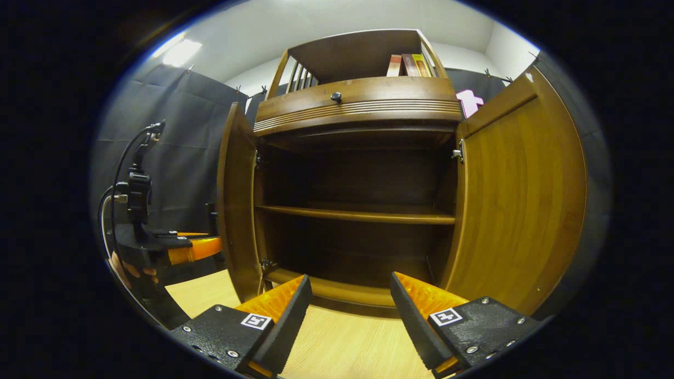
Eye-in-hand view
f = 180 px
Prompt: distance from camera to the drawer knob at pixel <335, 96>, in centimetres?
Response: 38.2 cm.

Prompt: Find the real distance, not the image one, between pixel <360, 162> and the double-door shoe cabinet at pixel <353, 173>. Measure in centimetres.
Response: I get 6.3 cm.

Prompt: In this picture, how far from the camera is the double-door shoe cabinet at pixel <353, 173>, in centimetres?
Response: That's 76.9 cm.

Prompt: Give the depth of pixel <360, 162> relative to the camera. Measure in centimetres.
Response: Maybe 76.1 cm.

